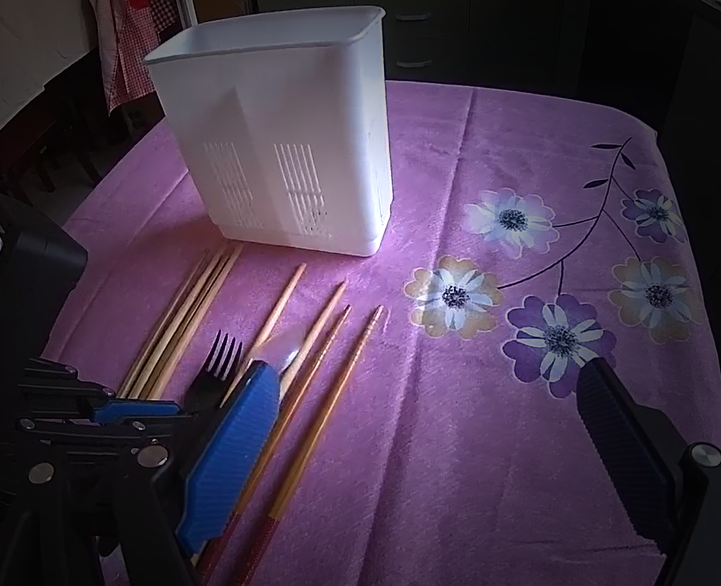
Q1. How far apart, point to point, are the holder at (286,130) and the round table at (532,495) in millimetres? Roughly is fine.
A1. approximately 234 millimeters

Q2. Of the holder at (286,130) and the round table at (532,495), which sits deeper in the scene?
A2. the holder

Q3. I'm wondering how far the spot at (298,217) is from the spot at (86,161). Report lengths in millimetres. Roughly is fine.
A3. approximately 1965 millimeters

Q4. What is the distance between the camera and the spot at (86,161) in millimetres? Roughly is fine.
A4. approximately 1678 millimeters

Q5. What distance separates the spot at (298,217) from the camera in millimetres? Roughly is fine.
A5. approximately 284 millimeters

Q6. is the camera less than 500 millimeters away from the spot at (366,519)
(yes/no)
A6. yes

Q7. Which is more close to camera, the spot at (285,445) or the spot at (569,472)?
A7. the spot at (569,472)

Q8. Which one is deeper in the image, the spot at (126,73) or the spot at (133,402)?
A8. the spot at (126,73)

